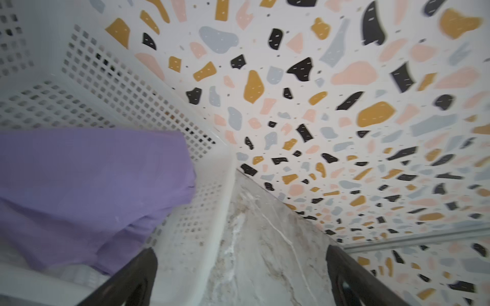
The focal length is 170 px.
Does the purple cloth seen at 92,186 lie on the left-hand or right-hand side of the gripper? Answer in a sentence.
From the hand's current position, the purple cloth seen at 92,186 is to the left.

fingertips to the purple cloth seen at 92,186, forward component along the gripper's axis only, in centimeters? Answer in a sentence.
The axial distance from the jaws to the purple cloth seen at 92,186 is 11.5 centimeters.

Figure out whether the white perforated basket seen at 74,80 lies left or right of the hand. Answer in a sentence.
From the hand's current position, the white perforated basket seen at 74,80 is to the left.

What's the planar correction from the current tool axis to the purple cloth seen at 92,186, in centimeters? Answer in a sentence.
The in-plane displacement from the gripper axis to the purple cloth seen at 92,186 amounts to 17.9 centimeters to the left and 3.4 centimeters down.

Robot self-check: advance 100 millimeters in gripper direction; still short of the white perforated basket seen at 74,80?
Yes.

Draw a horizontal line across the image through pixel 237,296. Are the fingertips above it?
Yes.

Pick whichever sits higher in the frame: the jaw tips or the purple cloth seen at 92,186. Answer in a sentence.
In the frame, the purple cloth seen at 92,186 appears higher than the jaw tips.

